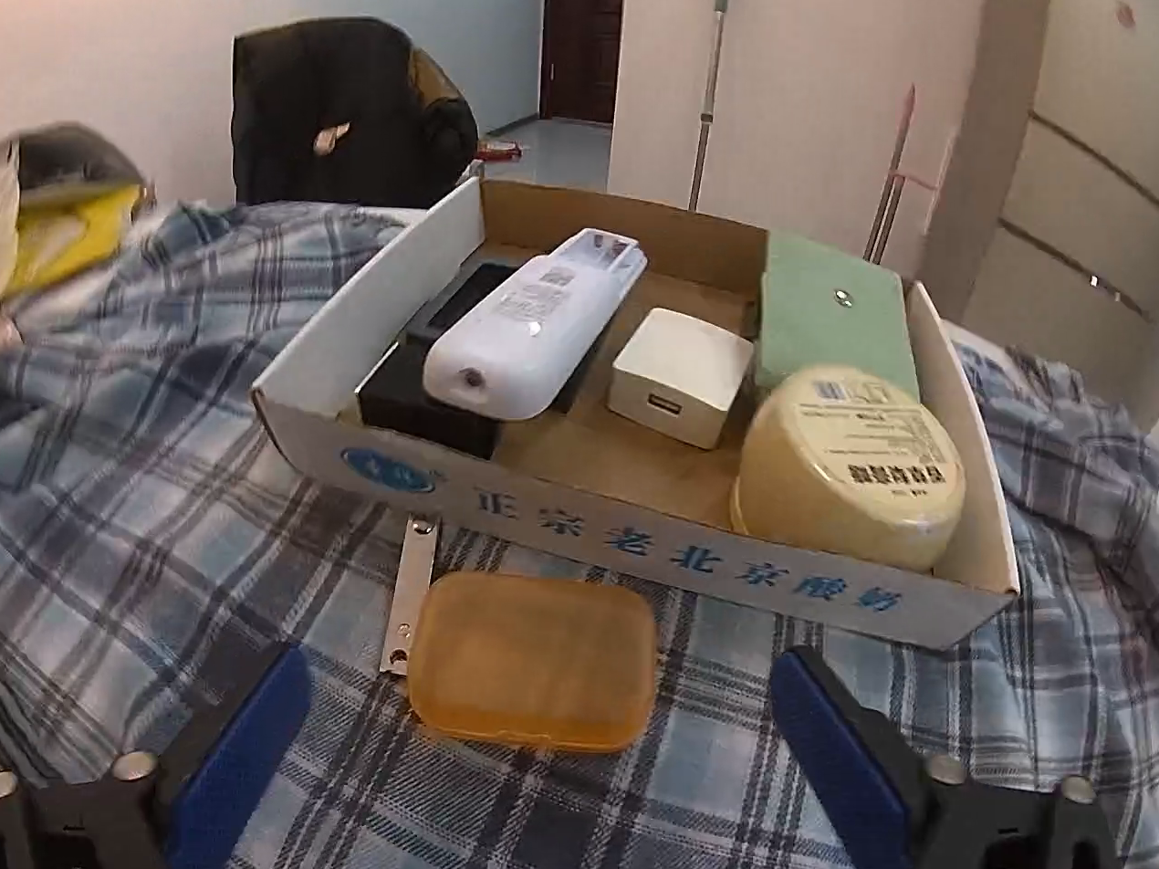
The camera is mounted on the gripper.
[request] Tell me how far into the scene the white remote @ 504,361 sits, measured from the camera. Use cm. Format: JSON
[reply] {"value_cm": 15.3}
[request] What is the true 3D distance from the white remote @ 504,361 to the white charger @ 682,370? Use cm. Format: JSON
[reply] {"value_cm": 7.2}
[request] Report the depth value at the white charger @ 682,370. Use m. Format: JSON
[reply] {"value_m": 0.192}
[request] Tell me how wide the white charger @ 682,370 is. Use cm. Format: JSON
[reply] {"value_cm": 4.4}
